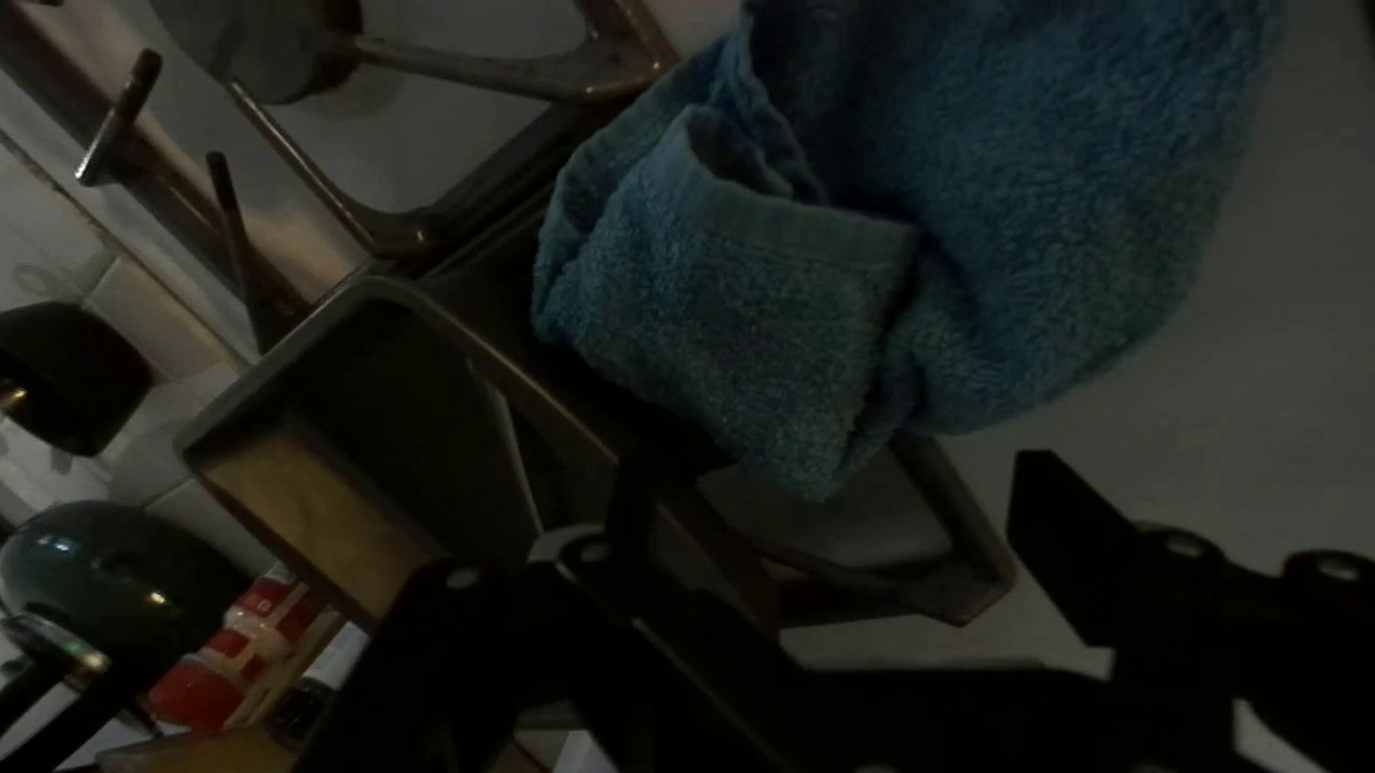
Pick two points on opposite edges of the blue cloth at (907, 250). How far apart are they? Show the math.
Physical span ~ 17.4 cm
Opposite edges: (538, 250), (1202, 250)
Span in pixels = 1202 - 538 = 664 px
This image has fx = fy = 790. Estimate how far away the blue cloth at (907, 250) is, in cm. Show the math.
Distance = focal length * physical span / span in pixels = 790 * 17.4 / 664 = 20.7 cm
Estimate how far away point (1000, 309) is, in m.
0.200
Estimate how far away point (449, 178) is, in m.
0.313
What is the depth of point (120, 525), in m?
0.554
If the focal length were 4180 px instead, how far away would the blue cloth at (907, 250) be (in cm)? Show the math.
Distance = focal length * physical span / span in pixels = 4180 * 17.4 / 664 = 109.5 cm
